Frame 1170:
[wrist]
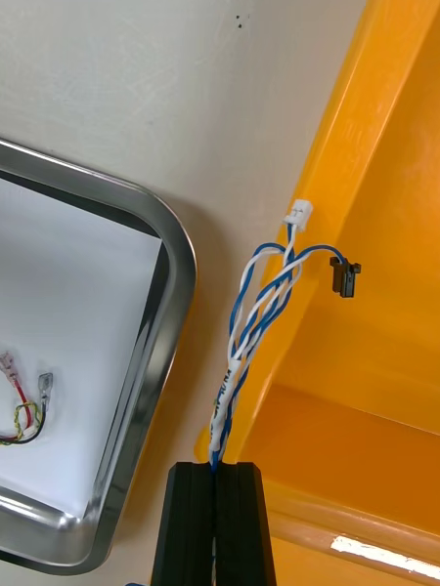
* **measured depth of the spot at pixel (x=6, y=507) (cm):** 26
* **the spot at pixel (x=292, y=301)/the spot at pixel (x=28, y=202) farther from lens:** spot at pixel (x=28, y=202)
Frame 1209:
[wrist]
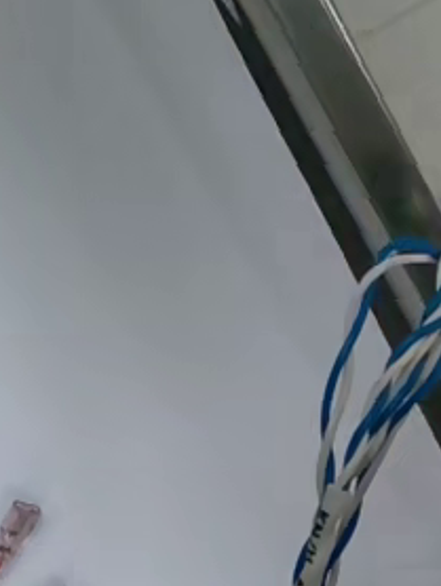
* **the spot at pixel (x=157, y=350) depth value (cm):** 21
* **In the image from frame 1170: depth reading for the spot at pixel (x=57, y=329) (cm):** 21
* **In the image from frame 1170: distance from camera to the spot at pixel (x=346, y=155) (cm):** 11
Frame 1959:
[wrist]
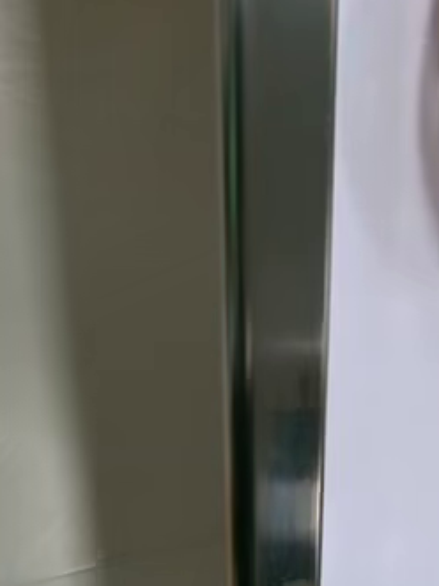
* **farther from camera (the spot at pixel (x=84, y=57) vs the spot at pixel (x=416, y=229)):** spot at pixel (x=416, y=229)
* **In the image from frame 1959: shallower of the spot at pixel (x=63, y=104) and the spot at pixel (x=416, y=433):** spot at pixel (x=63, y=104)
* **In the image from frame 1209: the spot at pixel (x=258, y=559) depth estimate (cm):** 21
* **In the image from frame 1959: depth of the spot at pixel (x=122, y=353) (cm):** 13
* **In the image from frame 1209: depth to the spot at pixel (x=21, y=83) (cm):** 21
